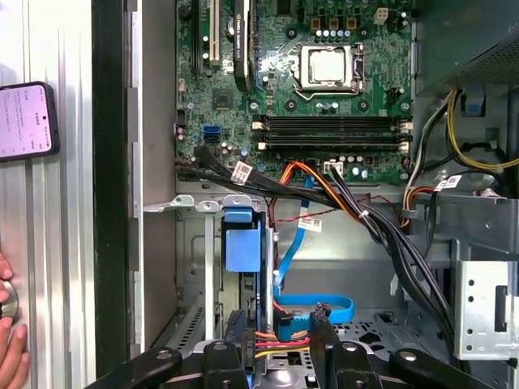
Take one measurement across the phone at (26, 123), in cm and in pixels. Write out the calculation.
Physical span ~ 7.9 cm
Endpoints: (22, 83), (30, 157)
Apparent span = sqrt((30 - 22)**2 + (157 - 83)**2) = 74 px
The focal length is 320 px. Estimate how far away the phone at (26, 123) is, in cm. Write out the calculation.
Distance = focal length * physical span / apparent span = 320 * 7.9 / 74 = 34.2 cm
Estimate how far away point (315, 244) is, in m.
0.356
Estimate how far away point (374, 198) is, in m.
0.342
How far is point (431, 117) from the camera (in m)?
0.325
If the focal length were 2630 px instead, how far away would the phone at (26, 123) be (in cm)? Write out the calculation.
Distance = focal length * physical span / apparent span = 2630 * 7.9 / 74 = 280.8 cm
